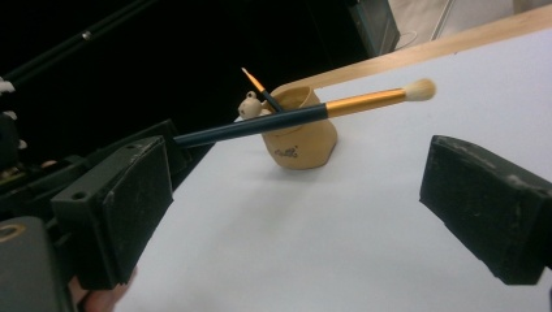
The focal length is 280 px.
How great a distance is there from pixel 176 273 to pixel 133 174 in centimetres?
29.5

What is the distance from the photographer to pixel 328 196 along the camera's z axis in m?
0.283

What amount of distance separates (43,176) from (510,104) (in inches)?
13.79

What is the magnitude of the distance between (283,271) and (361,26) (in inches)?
59.84

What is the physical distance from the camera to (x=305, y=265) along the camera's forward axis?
23.7 cm

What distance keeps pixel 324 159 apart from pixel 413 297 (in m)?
0.171

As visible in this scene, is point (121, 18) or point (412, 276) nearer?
point (412, 276)

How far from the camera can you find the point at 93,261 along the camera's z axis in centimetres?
6.3

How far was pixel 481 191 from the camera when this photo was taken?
69 mm

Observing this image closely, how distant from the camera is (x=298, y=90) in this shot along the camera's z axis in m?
0.333

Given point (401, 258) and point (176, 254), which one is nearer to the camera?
point (401, 258)

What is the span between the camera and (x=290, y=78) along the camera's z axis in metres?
1.496

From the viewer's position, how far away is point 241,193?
37.7 centimetres

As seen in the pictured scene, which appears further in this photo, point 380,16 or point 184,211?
point 380,16

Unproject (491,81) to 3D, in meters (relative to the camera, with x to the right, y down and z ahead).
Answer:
(0.213, -0.075, 0.276)

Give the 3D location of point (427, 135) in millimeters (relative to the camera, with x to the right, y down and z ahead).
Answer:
(146, -20, 270)

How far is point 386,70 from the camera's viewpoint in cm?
44.6
